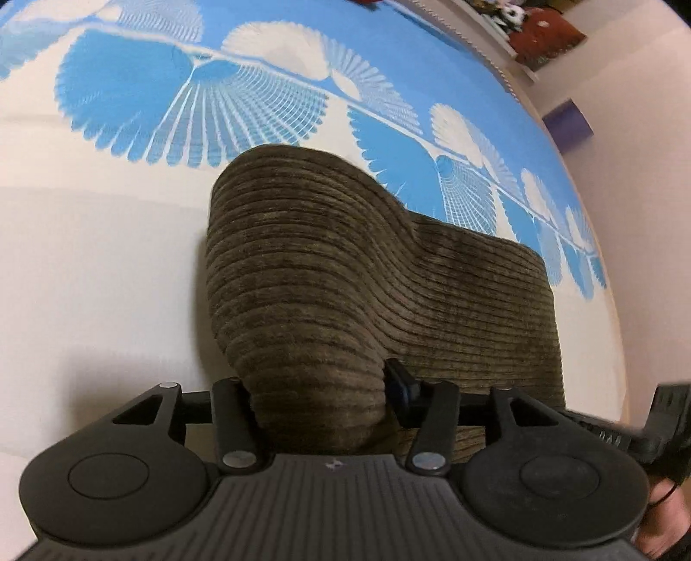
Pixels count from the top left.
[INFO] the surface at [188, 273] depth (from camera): 17 centimetres
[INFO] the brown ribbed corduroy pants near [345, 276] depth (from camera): 13 centimetres
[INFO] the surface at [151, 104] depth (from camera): 19 centimetres
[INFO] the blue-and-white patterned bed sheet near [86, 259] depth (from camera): 14 centimetres
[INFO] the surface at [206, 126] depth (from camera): 21 centimetres
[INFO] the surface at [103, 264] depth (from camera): 15 centimetres
